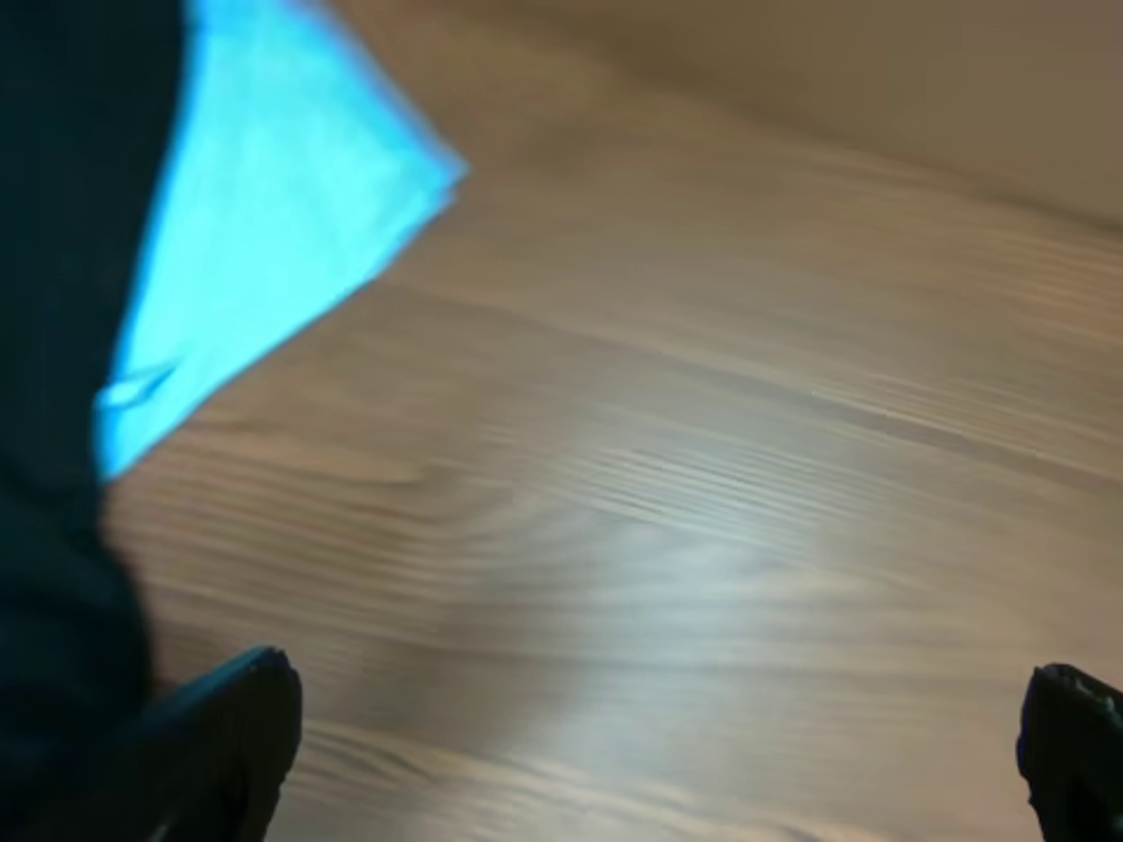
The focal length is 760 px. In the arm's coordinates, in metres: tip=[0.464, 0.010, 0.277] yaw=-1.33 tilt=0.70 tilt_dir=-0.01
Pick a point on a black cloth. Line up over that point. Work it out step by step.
Black cloth: at (45, 73)
Spot straight below the gripper: (538, 614)
Gap right in the picture ≈ -0.237 m
Gap up in the picture ≈ 0.238 m
Picture right, in the arm's axes = (cos(yaw), sin(yaw)) = (cos(-1.33), sin(-1.33)) = (0.238, -0.971)
Picture up, in the arm's axes = (-sin(yaw), cos(yaw)) = (0.971, 0.238)
Move = gap right × picture right + gap up × picture up = -0.237 × (0.238, -0.971) + 0.238 × (0.971, 0.238) = (0.175, 0.287) m
Goal = tip + move = (0.464, 0.010) + (0.175, 0.287) = (0.639, 0.297) m
Length of the move = √(0.175² + 0.287²) = 0.336 m
Lined up already (within 0.02 m)? 0.336 ≥ 0.02, so no
